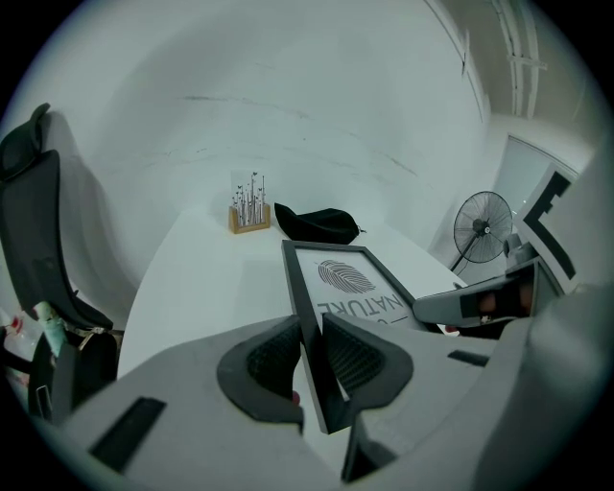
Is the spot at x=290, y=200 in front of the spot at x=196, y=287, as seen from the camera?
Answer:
no
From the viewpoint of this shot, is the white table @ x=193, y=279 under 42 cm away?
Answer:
yes
